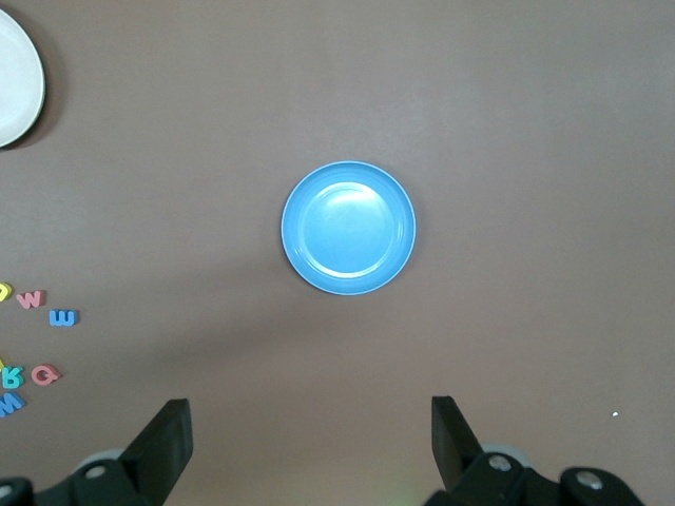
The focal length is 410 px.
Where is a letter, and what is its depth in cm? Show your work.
Location: (59, 316)
Edges: (50, 318), (78, 318)
Size in the image = 78 − 50 = 28 px
Actual size ≈ 4.3 cm
Depth = focal length × actual size / size in the image = 410 × 4.3 / 28 = 63.0 cm
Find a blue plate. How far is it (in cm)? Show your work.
Location: (348, 220)
Edges: (282, 228), (415, 228)
Size in the image = 415 − 282 = 133 px
Actual size ≈ 19.5 cm
Depth = focal length × actual size / size in the image = 410 × 19.5 / 133 = 60.1 cm
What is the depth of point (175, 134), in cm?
59.2
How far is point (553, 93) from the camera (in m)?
0.601
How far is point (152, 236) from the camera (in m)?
0.611
